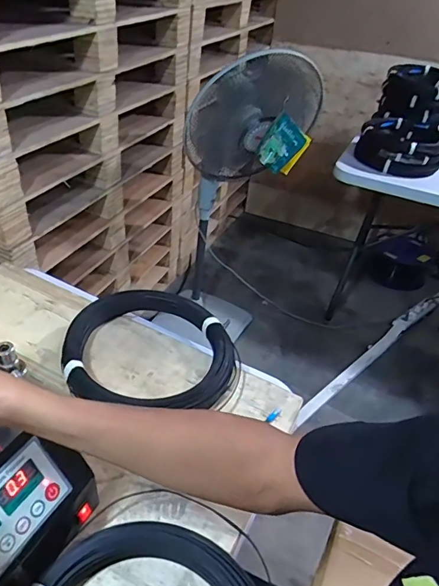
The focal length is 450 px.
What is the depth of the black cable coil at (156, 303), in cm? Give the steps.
Opposite edges: (63, 340), (237, 359)
Actual span ≈ 32.6 cm
Span in the image = √((237 - 63)² + (359 - 340)²) = 175 px
Distance = focal length × actual span / span in the image = 450 × 32.6 / 175 = 83.8 cm
